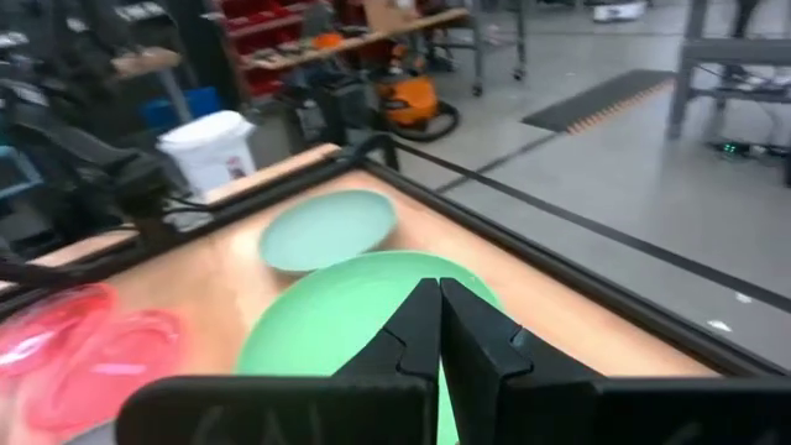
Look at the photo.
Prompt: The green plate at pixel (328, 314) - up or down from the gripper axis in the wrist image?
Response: down

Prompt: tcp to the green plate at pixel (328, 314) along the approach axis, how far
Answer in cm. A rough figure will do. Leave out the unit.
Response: 27

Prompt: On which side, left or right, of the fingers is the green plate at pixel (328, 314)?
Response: left

